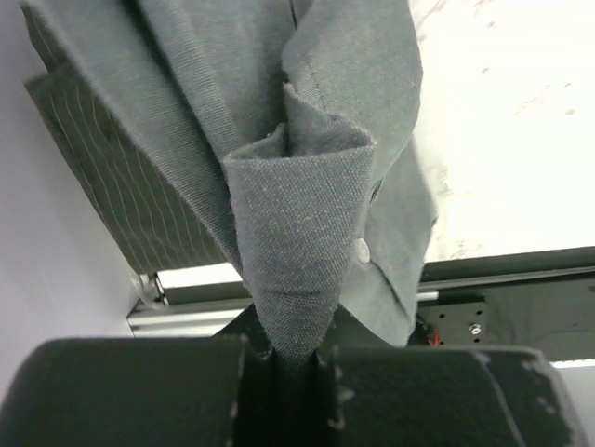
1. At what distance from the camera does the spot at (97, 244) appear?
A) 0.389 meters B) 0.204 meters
A
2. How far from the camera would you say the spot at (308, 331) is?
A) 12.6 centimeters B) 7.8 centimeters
B
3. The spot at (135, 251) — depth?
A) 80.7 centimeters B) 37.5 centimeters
B
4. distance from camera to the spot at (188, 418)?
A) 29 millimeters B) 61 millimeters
A
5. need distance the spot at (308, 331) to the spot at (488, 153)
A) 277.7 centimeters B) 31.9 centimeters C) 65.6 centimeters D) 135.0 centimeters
B
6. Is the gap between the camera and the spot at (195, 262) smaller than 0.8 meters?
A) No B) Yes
B
